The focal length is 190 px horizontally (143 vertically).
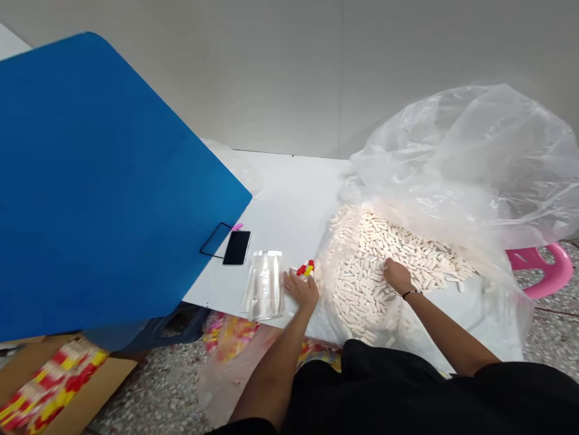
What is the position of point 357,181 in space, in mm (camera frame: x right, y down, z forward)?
(281, -198, 742)

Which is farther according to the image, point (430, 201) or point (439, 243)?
point (439, 243)

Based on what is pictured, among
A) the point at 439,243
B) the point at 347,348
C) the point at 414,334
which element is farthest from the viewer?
the point at 439,243

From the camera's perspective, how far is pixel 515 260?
0.699m

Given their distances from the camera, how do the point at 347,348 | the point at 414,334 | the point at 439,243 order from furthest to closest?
the point at 439,243 > the point at 414,334 > the point at 347,348

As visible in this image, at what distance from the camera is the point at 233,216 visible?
0.783m

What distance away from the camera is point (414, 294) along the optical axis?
402mm

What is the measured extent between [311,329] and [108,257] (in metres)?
0.716

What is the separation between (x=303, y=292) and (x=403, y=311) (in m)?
0.305

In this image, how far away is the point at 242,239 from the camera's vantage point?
0.755m

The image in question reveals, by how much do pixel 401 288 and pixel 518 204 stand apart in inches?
17.87

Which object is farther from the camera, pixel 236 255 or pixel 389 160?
pixel 236 255

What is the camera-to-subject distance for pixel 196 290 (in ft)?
2.296

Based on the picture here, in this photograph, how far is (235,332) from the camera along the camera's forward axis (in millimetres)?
1028

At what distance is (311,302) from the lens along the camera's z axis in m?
0.504

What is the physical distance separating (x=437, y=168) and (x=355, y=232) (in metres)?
0.391

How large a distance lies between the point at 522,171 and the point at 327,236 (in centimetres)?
58.9

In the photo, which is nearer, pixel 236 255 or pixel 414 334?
pixel 414 334

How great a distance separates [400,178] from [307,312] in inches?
24.63

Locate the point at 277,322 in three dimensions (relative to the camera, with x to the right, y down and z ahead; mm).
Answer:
(-31, 404, 565)

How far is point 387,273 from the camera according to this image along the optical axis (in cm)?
50.0

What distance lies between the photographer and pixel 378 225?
2.119 ft

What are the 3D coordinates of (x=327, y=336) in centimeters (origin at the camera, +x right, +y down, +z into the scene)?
(10.9, 44.8, 53.3)
